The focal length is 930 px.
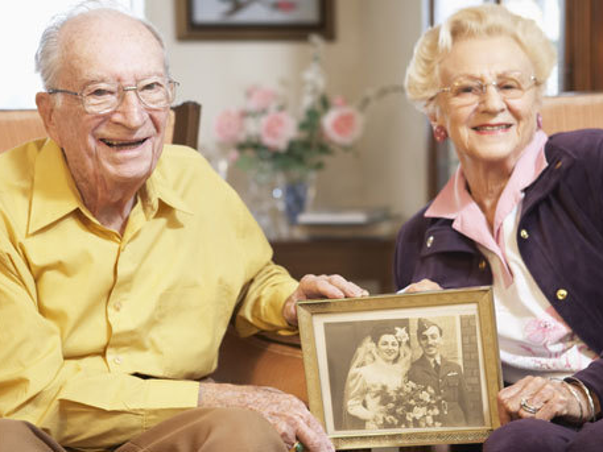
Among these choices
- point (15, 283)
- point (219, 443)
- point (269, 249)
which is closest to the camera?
point (219, 443)

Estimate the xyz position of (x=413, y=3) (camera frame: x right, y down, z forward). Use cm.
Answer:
(45, -90, 374)

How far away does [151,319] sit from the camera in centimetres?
171

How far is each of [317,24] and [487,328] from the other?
3.14 m

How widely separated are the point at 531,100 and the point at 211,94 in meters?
2.74

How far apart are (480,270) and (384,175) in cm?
259

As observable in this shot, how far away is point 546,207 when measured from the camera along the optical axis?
68.9 inches

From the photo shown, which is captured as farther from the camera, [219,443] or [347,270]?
[347,270]

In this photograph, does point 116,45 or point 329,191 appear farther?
point 329,191

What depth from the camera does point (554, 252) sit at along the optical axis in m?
1.71

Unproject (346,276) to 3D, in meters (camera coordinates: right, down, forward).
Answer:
(0.18, 0.21, 3.81)

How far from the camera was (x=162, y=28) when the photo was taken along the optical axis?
4.31 m

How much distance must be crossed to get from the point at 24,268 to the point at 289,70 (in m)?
2.97

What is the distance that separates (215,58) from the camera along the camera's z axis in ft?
14.4

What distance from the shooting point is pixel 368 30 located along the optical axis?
4.37 meters

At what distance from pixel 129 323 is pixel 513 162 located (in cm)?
80

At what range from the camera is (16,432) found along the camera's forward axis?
137 cm

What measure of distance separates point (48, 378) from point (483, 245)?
0.84 metres

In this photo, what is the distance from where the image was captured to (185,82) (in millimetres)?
4368

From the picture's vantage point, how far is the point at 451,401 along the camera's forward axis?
1.50 metres

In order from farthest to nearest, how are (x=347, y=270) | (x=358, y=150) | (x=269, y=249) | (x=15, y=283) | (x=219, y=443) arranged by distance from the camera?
(x=358, y=150) → (x=347, y=270) → (x=269, y=249) → (x=15, y=283) → (x=219, y=443)

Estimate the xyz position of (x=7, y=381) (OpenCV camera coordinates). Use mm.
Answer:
(-476, 252, 1508)
